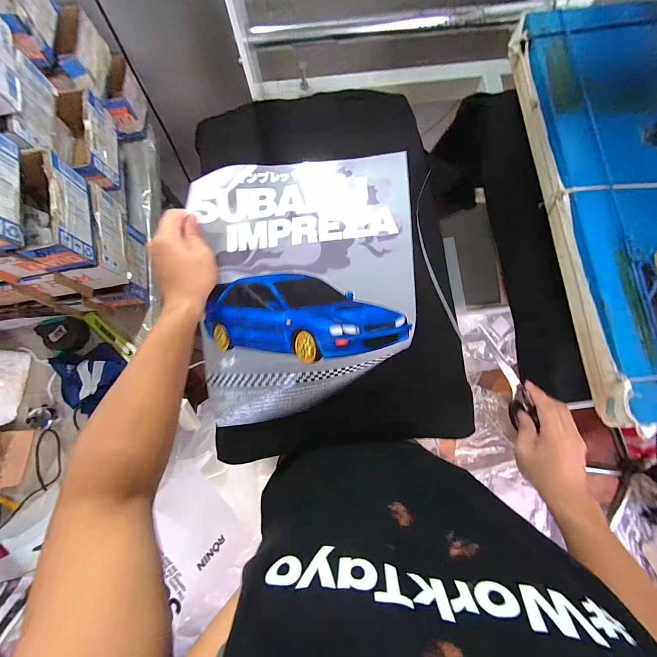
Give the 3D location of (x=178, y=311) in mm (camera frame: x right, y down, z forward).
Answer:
(-175, -19, 348)

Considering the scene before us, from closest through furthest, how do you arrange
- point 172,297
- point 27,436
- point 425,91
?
point 172,297 → point 27,436 → point 425,91

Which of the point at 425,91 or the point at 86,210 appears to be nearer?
the point at 86,210

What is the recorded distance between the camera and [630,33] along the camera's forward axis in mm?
440

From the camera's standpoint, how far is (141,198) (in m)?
0.682

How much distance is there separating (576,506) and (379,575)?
318mm

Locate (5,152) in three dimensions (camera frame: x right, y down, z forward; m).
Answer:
(-0.437, -0.239, 0.403)

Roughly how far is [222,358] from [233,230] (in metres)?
0.180

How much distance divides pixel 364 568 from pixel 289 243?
1.109 feet

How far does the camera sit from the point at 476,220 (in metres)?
0.633

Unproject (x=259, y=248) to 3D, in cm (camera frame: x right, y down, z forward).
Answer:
(-9.1, -10.5, 39.3)

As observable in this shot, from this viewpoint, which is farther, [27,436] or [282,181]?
[27,436]

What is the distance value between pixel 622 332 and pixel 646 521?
169.1 cm

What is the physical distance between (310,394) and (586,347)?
398 millimetres

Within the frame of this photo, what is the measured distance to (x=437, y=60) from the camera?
72.7 centimetres

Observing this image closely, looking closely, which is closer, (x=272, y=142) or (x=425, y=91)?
(x=272, y=142)

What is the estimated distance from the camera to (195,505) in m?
0.693

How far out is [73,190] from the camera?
471 mm

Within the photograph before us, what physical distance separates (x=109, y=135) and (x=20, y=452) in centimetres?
65.9

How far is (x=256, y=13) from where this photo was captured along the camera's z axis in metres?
0.648

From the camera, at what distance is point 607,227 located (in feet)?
1.338

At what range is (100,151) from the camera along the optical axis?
566 millimetres

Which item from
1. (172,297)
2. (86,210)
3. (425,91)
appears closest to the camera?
(172,297)
